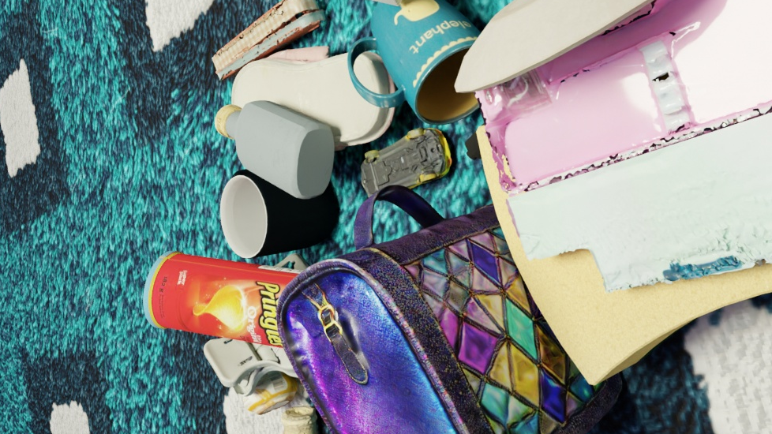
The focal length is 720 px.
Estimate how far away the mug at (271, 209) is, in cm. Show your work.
Opposite edges: (220, 214), (339, 214)
Real size ≈ 12.6 cm
Size in pixels = 339 - 220 = 119 px
Distance = focal length * real size / size in pixels = 720 * 12.6 / 119 = 76.2 cm
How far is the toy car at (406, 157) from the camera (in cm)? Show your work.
Opposite edges: (360, 179), (449, 146)
Real size ≈ 8.7 cm
Size in pixels = sqrt((449 - 360)^2 + (179 - 146)^2) = 95 px
Distance = focal length * real size / size in pixels = 720 * 8.7 / 95 = 65.9 cm
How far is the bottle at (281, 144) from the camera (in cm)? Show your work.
Opposite edges: (215, 117), (332, 170)
Real size ≈ 12.6 cm
Size in pixels = sqrt((332 - 215)^2 + (170 - 117)^2) = 128 px
Distance = focal length * real size / size in pixels = 720 * 12.6 / 128 = 70.9 cm
